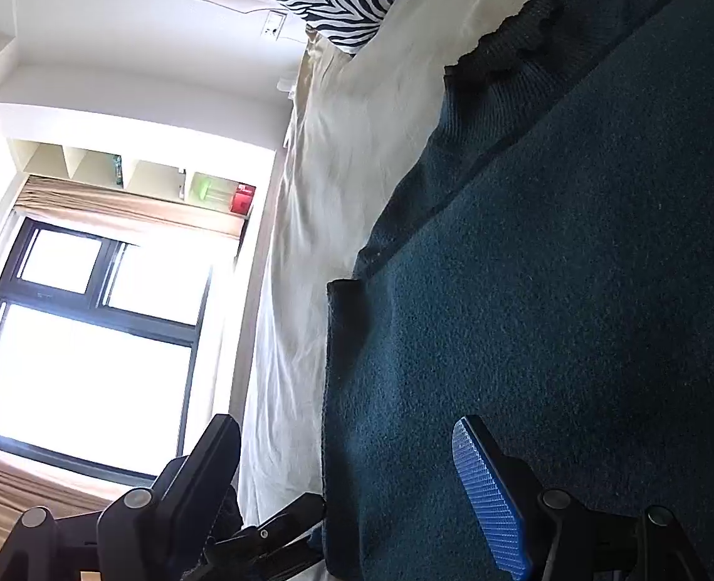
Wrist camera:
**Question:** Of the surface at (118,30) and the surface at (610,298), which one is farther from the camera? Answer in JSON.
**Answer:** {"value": "surface at (118,30)"}

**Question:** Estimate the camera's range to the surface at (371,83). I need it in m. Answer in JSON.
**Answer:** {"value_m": 0.45}

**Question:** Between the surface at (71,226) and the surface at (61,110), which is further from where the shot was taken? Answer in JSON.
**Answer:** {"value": "surface at (71,226)"}

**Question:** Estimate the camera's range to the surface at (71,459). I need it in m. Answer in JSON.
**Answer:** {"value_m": 1.67}

